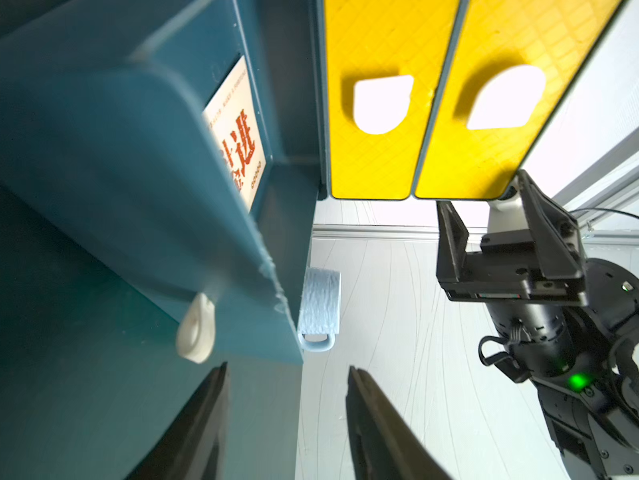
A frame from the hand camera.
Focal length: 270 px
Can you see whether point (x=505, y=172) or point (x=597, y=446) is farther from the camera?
Point (x=597, y=446)
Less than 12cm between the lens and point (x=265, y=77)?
No
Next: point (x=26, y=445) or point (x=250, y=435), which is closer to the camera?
Point (x=26, y=445)
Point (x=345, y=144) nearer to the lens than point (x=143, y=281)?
No
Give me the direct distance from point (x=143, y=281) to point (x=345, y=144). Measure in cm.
About 16.7cm
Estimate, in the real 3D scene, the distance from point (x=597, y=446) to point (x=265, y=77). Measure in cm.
About 41.5cm
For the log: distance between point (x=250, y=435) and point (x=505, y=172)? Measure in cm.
About 32.2cm
